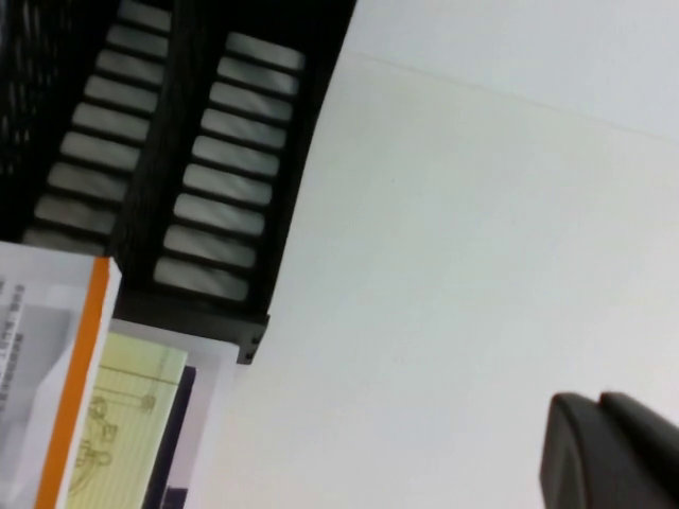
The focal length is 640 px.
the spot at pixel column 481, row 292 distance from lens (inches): 18.8
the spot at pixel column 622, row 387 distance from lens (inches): 18.8
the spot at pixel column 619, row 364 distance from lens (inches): 19.0
